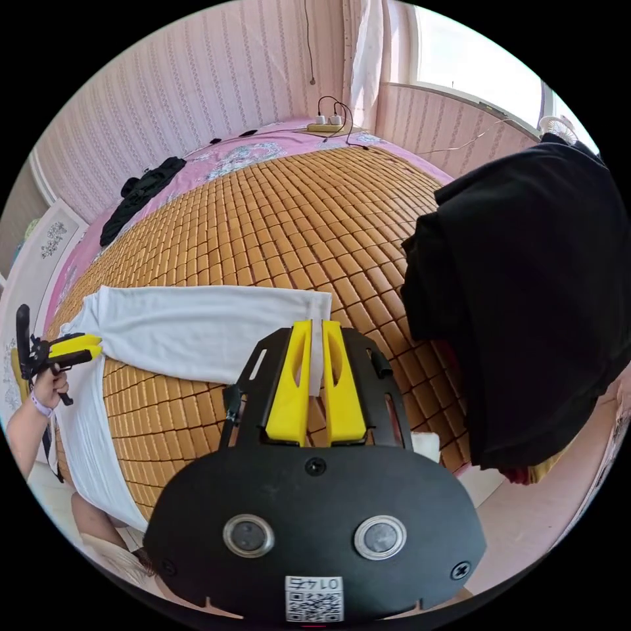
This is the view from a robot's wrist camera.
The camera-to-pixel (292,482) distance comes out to 4 cm.
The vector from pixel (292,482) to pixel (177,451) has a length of 30 cm.
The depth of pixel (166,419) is 21 cm.
